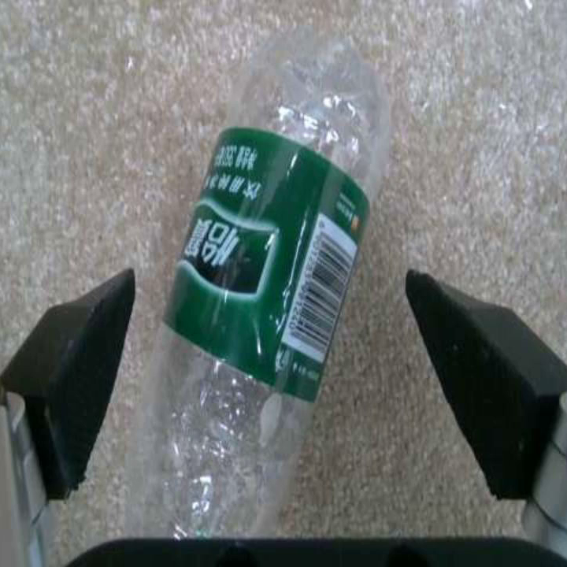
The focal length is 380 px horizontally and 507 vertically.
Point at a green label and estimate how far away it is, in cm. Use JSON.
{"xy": [265, 266], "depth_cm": 11.6}
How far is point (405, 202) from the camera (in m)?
0.178
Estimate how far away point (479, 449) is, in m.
0.096
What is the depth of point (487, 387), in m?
0.093
